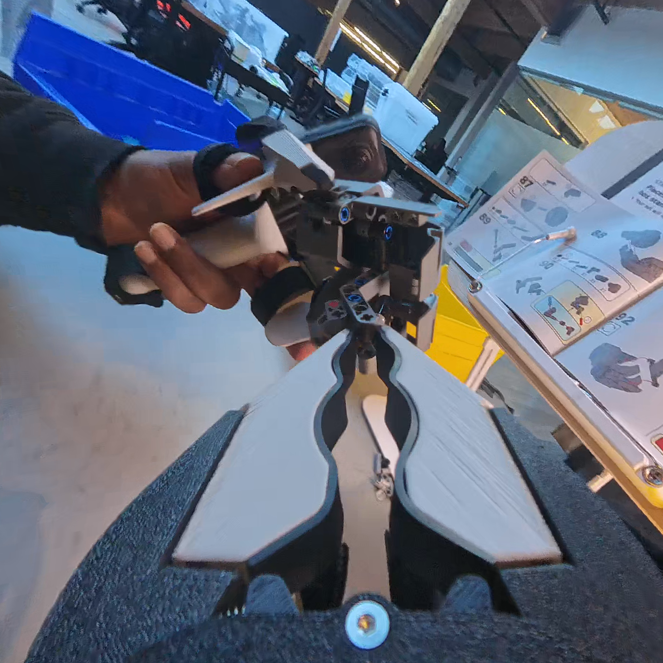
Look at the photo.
I'm checking: the blue bin at (122, 95) further than 330 mm from the camera? Yes.
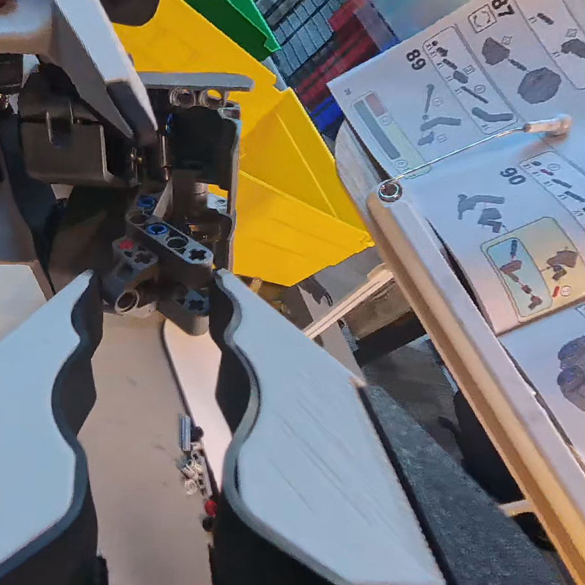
I'm checking: the stand at (496, 401) further than 500 mm from the camera? No.
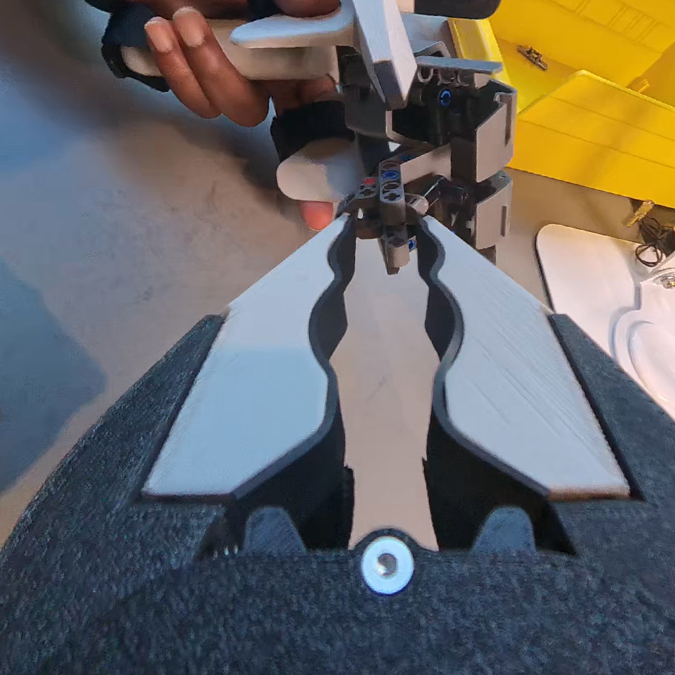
I'm checking: the point at (452, 202) further than 280 mm from the camera? No.
